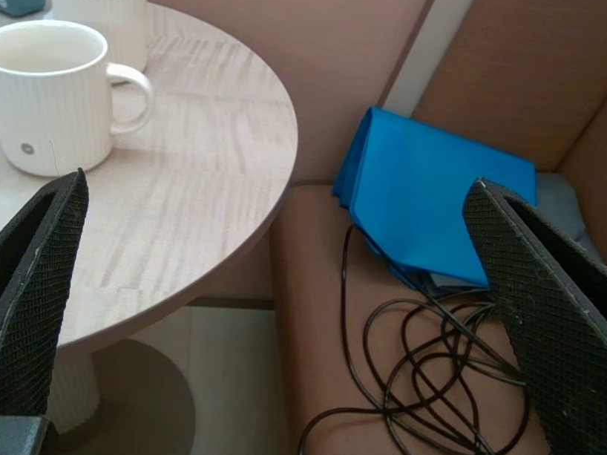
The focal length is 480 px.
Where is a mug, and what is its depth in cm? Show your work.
Location: (51, 54)
Opposite edges: (51, 20), (90, 168)
Span in the image = √((90 - 51)² + (168 - 20)²) = 153 px
Actual span ≈ 12.0 cm
Distance from the camera = focal length · actual span / span in the image = 480 · 12.0 / 153 = 37.6 cm
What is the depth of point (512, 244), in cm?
9.8
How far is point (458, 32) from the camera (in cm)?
69.9
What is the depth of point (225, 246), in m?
0.342
